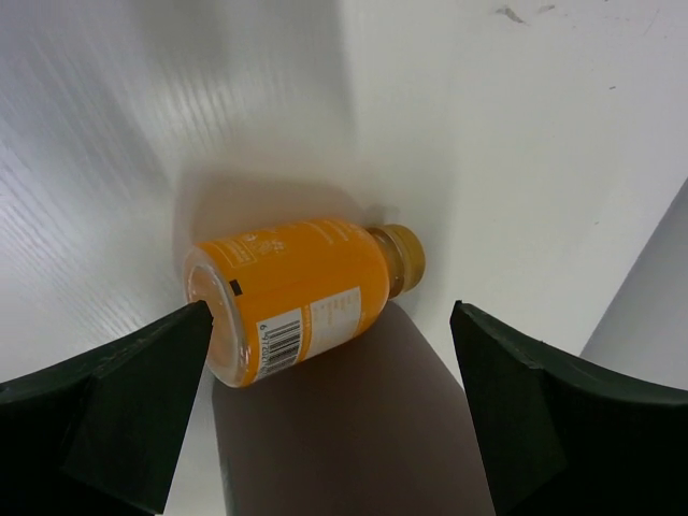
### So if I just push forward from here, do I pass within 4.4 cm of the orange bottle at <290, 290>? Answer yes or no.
Yes

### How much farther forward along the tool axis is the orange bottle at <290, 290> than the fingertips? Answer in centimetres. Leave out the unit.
1.6

